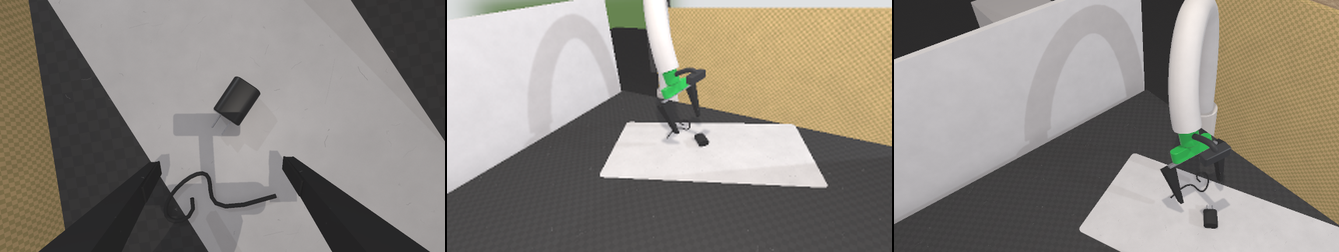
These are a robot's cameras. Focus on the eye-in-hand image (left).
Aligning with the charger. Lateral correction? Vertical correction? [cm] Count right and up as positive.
+1.5, +5.0
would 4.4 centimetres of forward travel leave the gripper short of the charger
No
